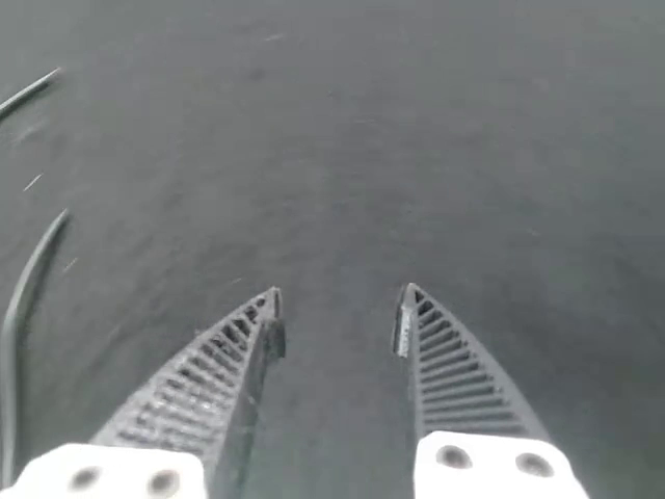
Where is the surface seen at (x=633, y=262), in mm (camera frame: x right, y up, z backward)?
(135, -9, -209)

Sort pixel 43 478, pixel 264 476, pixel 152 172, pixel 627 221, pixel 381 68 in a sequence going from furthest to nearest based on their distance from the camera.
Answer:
pixel 381 68, pixel 152 172, pixel 627 221, pixel 264 476, pixel 43 478

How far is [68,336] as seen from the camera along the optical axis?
21.5 centimetres

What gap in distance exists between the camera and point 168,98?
28.1 centimetres

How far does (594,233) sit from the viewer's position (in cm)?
21.7

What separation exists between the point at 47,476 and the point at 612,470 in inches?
7.25

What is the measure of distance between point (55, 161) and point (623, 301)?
0.29 meters

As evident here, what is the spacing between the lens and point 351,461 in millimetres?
181

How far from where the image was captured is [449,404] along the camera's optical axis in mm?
92

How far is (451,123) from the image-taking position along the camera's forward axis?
0.834 ft

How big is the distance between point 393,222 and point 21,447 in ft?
0.61

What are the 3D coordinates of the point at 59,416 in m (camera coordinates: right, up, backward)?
(-0.112, -0.073, -0.199)

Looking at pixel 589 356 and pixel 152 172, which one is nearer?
pixel 589 356

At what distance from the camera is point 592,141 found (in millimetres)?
241

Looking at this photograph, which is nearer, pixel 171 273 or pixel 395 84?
pixel 171 273

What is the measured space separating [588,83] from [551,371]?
164 mm

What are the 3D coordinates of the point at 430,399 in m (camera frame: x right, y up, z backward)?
(0.021, -0.032, -0.095)

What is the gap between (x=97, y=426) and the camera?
0.20m

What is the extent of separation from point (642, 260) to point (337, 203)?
0.14 metres

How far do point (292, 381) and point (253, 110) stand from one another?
6.11 inches

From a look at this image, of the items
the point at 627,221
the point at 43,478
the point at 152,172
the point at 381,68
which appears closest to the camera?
the point at 43,478

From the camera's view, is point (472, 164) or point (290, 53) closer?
point (472, 164)

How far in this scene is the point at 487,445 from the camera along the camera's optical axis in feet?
0.25
